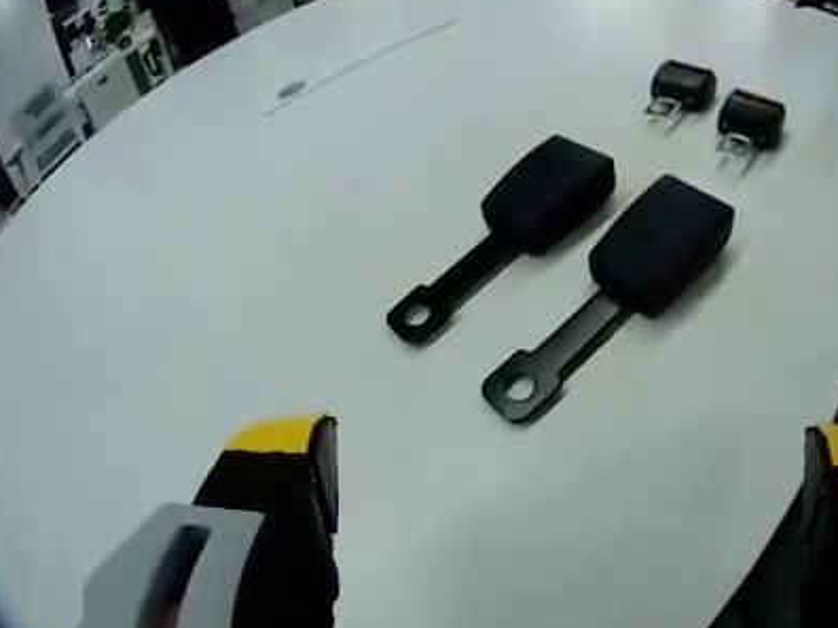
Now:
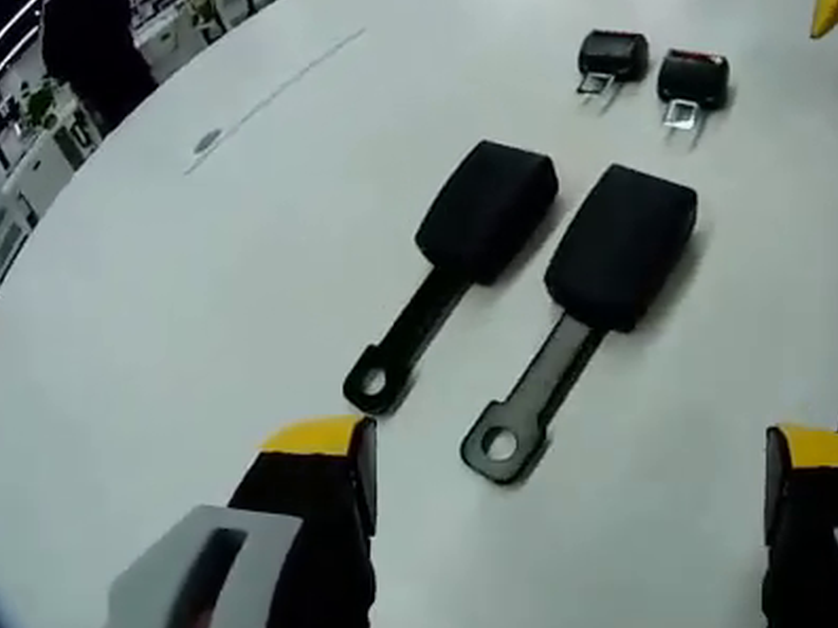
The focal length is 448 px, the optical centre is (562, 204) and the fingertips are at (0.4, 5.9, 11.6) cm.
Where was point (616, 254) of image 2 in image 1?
[656, 246]
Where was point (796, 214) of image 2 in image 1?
[823, 249]
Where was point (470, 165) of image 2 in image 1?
[541, 153]
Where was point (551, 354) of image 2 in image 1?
[580, 322]
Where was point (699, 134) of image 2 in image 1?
[748, 167]
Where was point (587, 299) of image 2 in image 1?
[622, 282]
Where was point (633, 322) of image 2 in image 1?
[660, 309]
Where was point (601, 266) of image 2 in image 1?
[639, 257]
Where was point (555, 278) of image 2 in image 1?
[597, 260]
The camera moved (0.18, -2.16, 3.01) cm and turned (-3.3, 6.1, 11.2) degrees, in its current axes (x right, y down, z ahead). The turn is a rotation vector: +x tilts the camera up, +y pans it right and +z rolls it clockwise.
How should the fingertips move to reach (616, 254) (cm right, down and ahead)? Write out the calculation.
Same point in image 1: (656, 246)
Lens distortion: small
With the camera's turn undone = (656, 246) rotated by (3.3, -6.1, -11.2) degrees = (611, 206)
Disparity in y = 206 − 254 = -48 px
Pixels from centre = 206 − 204 = 2 px
Depth = (focal length × move down − pixels from centre × move ahead) ÷ disparity = (448 × (-2.16) − 2 × 3.01) ÷ (-48) = (-967.68 − 6.02) ÷ (-48) = -973.7 ÷ (-48) = 20.3 cm
Right of the camera = (x − centre x) × depth ÷ focal length = (616 − 562) × 20.3 ÷ 448 = 2.4 cm
Down from the camera = (y − centre y) × depth ÷ focal length = (254 − 204) × 20.3 ÷ 448 = 2.3 cm
Offset = (right, down, depth) − fingertips = (2.4, 2.3, 20.3) − (0.4, 5.9, 11.6) = (2.0, -3.6, 8.7) cm
If I closed now, would that point be between the fingertips? no
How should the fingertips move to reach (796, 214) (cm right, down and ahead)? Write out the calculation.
Same point in image 1: (823, 249)
Lens distortion: large, but it mostly cancels out here
With the camera's turn undone = (823, 249) rotated by (3.3, -6.1, -11.2) degrees = (764, 177)
Disparity in y = 177 − 214 = -37 px
Pixels from centre = 177 − 204 = -27 px
Depth = (focal length × move down − pixels from centre × move ahead) ÷ disparity = (448 × (-2.16) − (-27) × 3.01) ÷ (-37) = (-967.68 − (-81.27)) ÷ (-37) = -886.41 ÷ (-37) = 24.0 cm
Right of the camera ≈ 13.9 cm
Down from the camera ≈ 0.6 cm
Offset = (right, down, depth) − fingertips = (13.9, 0.6, 24.0) − (0.4, 5.9, 11.6) = (13.5, -5.3, 12.4) cm
If I closed now, would that point be between the fingertips? no
